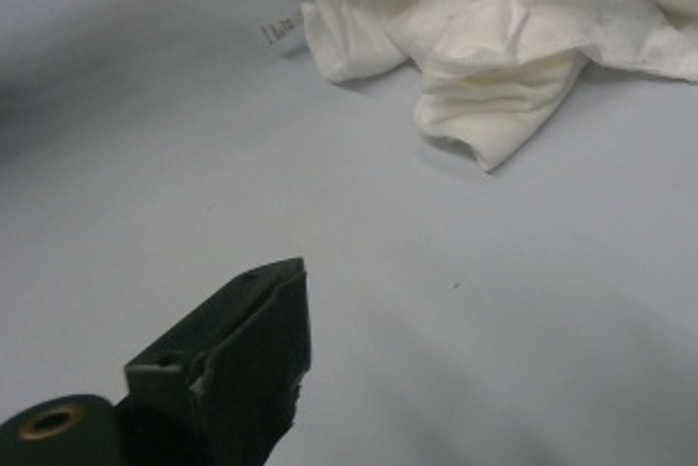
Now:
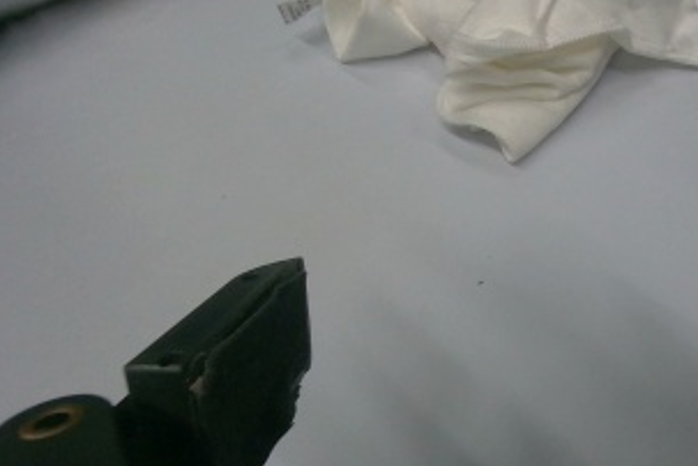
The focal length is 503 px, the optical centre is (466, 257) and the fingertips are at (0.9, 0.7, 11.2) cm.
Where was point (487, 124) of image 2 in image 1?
[463, 135]
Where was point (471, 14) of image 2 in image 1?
[445, 33]
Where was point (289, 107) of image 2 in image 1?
[273, 122]
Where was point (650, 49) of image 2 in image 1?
[621, 61]
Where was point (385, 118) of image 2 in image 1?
[366, 132]
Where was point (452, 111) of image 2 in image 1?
[430, 124]
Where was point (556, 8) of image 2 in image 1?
[527, 26]
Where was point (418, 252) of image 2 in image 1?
[399, 258]
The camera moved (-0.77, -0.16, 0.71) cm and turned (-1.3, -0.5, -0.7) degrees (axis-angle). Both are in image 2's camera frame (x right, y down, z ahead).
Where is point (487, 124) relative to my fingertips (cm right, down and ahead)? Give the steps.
Same point in image 1: (463, 135)
Lens distortion: small
Corrected for the turn = (463, 135) rotated by (1.3, 0.5, 0.7) degrees = (469, 123)
Shift in x = 469 − 487 = -18 px
Pixels from centre = 469 − 466 = 3 px
Depth = (focal length × move right − pixels from centre × move ahead) ÷ shift = (503 × (-0.77) − 3 × 0.71) ÷ (-18) = (-387.31 − 2.13) ÷ (-18) = -389.44 ÷ (-18) = 21.6 cm
Right of the camera = (x − centre x) × depth ÷ focal length = (487 − 466) × 21.6 ÷ 503 = 0.9 cm
Down from the camera = (y − centre y) × depth ÷ focal length = (124 − 257) × 21.6 ÷ 503 = -5.7 cm
From the fingertips = (right, down, depth) − fingertips = (0.9, -5.7, 21.6) − (0.9, 0.7, 11.2) = (0.0, -6.4, 10.4) cm
Between the fingers? no
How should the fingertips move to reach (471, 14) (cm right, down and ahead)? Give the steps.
Same point in image 1: (445, 33)
Lens distortion: small
Corrected for the turn = (445, 33) rotated by (1.3, 0.5, 0.7) degrees = (452, 19)
Shift in x = 452 − 471 = -19 px
Pixels from centre = 452 − 466 = -14 px
Depth = (focal length × move right − pixels from centre × move ahead) ÷ shift = (503 × (-0.77) − (-14) × 0.71) ÷ (-19) = (-387.31 − (-9.94)) ÷ (-19) = -377.37 ÷ (-19) = 19.9 cm
Right of the camera = (x − centre x) × depth ÷ focal length = (471 − 466) × 19.9 ÷ 503 = 0.2 cm
Down from the camera = (y − centre y) × depth ÷ focal length = (14 − 257) × 19.9 ÷ 503 = -9.6 cm
From the fingertips = (right, down, depth) − fingertips = (0.2, -9.6, 19.9) − (0.9, 0.7, 11.2) = (-0.7, -10.3, 8.7) cm
Between the fingers? no
